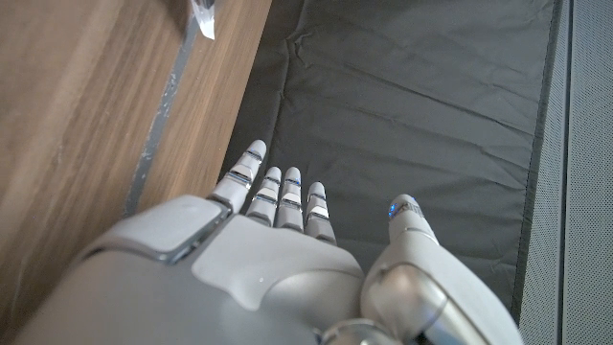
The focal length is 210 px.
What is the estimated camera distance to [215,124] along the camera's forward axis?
0.324 metres

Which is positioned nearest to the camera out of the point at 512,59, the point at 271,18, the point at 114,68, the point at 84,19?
the point at 84,19

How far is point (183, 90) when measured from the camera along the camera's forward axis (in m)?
0.208

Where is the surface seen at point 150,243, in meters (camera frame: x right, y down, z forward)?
(-0.042, 0.016, 0.056)

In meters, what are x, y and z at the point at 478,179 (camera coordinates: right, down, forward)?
(0.459, -0.001, 0.581)

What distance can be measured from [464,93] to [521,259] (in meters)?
0.463

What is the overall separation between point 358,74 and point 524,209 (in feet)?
1.967

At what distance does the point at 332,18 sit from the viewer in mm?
514

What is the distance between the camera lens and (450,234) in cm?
55.5

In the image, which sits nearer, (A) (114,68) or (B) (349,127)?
(A) (114,68)

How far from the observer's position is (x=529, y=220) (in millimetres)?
614

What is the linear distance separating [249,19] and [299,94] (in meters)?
0.163

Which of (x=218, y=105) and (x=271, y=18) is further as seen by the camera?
(x=271, y=18)

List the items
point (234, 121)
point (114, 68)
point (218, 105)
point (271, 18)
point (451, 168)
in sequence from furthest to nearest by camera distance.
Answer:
point (451, 168)
point (271, 18)
point (234, 121)
point (218, 105)
point (114, 68)

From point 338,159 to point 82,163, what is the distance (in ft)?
1.392

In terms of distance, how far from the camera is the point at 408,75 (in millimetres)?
549

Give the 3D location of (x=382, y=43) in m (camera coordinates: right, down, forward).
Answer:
(0.184, -0.319, 0.539)

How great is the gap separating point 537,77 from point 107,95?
0.987m

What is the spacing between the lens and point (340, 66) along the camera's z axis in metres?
0.510

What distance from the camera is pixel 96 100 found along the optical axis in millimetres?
120

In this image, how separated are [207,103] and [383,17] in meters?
0.510

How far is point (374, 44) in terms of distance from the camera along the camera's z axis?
1.749 ft

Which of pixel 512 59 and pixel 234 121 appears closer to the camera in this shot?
pixel 234 121
